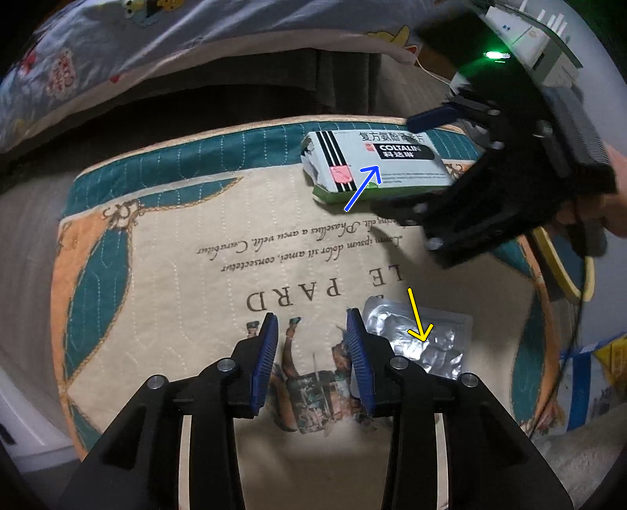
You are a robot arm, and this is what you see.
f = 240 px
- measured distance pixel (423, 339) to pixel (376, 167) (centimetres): 13.6
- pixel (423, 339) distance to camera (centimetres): 14.8
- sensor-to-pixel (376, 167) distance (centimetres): 18.0
